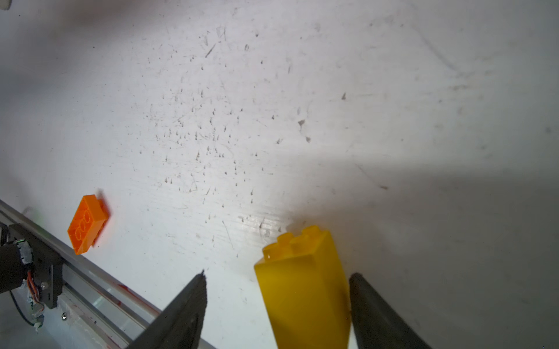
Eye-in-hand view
<question>Between saying the orange plate at column 87, row 223 is on the photo's right and saying it is on the photo's left, which is accurate, the first or the second?</question>
<answer>the second</answer>
<question>If the wrist turned the camera away from the orange plate at column 87, row 223, would it be turning left or right?</question>
<answer>right</answer>
